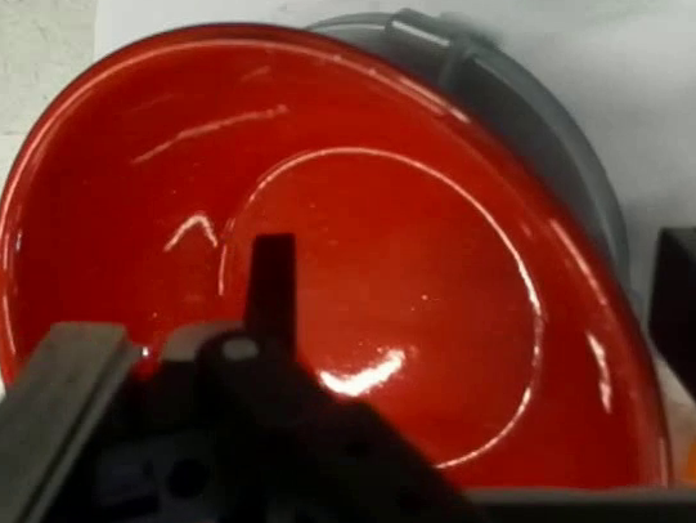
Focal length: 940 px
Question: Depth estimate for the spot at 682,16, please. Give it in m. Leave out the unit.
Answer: 0.219

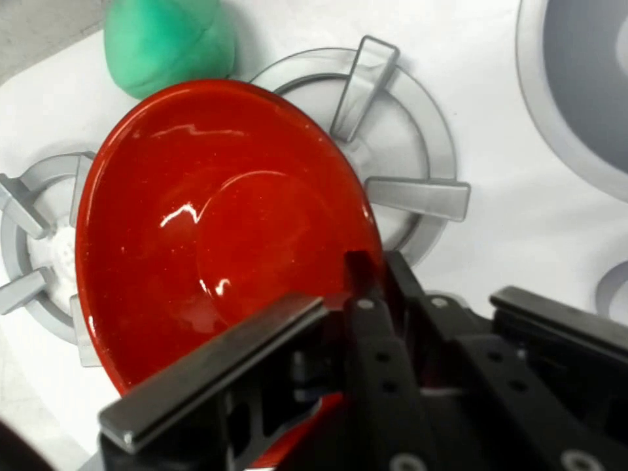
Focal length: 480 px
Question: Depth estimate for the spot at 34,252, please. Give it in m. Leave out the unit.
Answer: 0.335

